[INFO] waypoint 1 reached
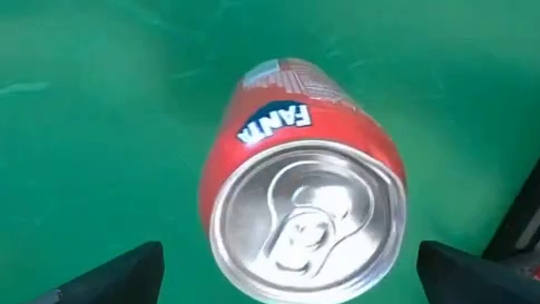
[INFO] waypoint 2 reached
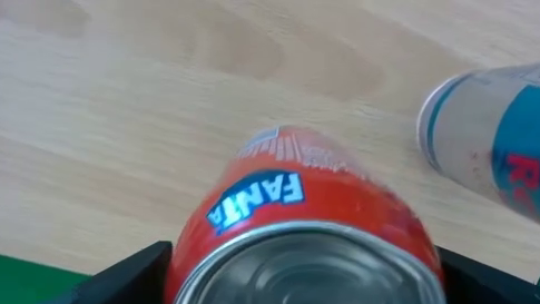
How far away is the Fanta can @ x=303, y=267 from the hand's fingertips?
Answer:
The Fanta can @ x=303, y=267 is 4 centimeters away.
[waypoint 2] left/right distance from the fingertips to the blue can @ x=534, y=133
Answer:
My estimate is 6 centimeters to the right.
